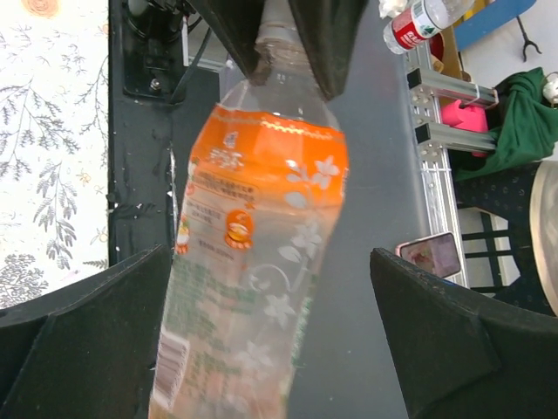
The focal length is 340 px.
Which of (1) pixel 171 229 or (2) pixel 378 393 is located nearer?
(1) pixel 171 229

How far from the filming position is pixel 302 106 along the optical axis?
0.400ft

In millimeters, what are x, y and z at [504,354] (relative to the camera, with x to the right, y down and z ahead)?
(45, 28, 66)

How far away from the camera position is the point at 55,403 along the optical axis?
0.249 ft

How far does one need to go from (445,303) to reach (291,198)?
0.06m

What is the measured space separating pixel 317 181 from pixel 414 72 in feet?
2.01

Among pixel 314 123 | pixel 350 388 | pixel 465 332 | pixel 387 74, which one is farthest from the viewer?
pixel 387 74

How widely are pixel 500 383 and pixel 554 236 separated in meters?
0.93

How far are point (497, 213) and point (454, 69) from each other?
24.57 inches

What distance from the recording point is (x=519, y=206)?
2.776ft

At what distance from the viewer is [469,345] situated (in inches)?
2.99

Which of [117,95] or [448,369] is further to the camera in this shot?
[117,95]

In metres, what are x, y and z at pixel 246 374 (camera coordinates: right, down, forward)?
(-0.010, 0.062, 0.130)

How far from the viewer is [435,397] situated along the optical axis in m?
0.09

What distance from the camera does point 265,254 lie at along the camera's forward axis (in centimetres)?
12.3

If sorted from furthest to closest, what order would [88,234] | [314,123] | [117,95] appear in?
[117,95], [88,234], [314,123]

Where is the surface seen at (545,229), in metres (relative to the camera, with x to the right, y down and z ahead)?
(0.634, 0.038, 0.783)

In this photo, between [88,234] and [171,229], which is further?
[171,229]

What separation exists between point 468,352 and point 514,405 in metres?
0.01

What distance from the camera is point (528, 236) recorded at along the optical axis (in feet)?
2.80

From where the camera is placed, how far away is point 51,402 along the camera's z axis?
74 millimetres

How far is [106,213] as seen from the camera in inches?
13.83

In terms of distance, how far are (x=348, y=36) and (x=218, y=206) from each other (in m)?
0.07
